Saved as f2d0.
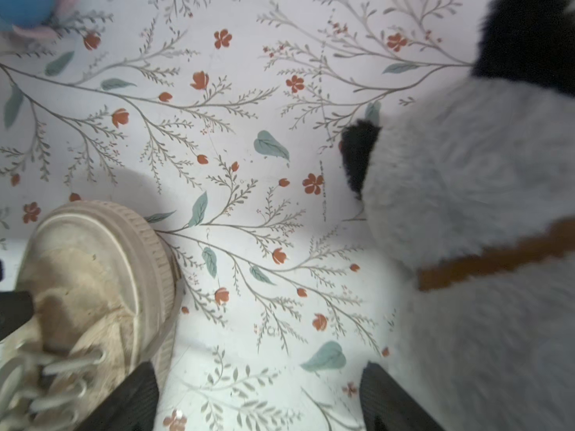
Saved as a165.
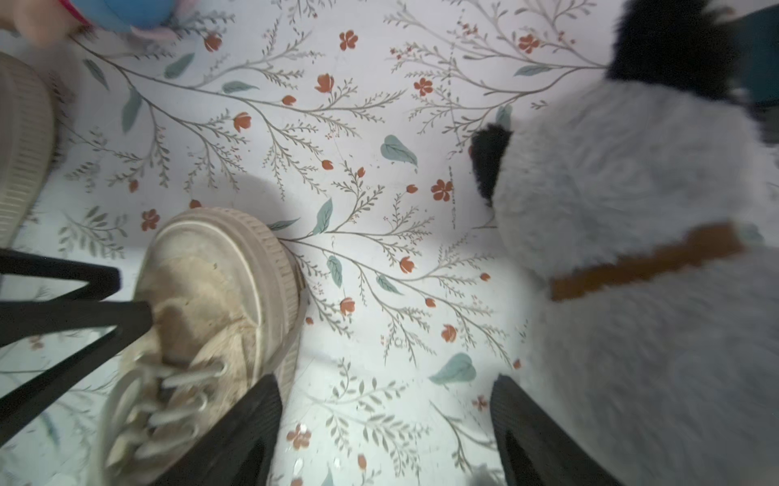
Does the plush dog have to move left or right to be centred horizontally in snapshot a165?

Left

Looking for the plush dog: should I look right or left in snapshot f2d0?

Right

